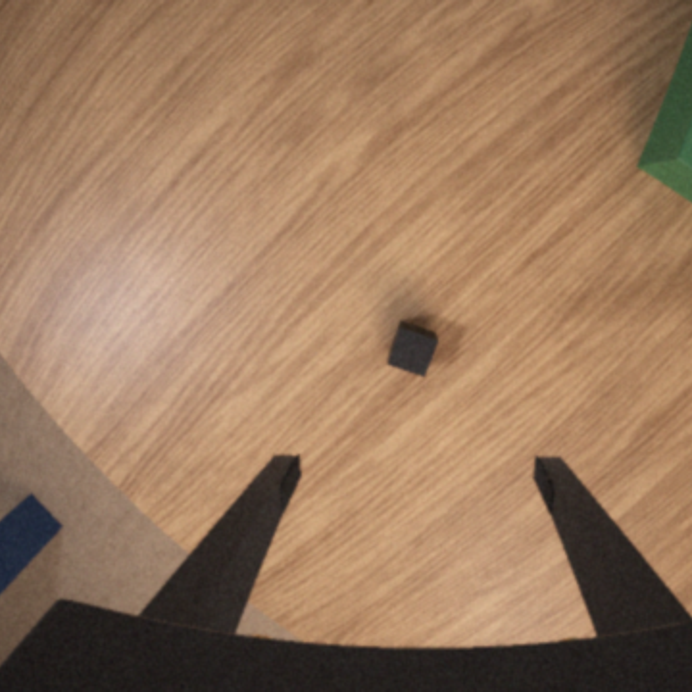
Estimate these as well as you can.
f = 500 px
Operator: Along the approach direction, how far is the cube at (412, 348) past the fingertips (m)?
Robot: roughly 0.120 m
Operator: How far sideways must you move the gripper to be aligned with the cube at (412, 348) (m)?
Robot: left 0.003 m
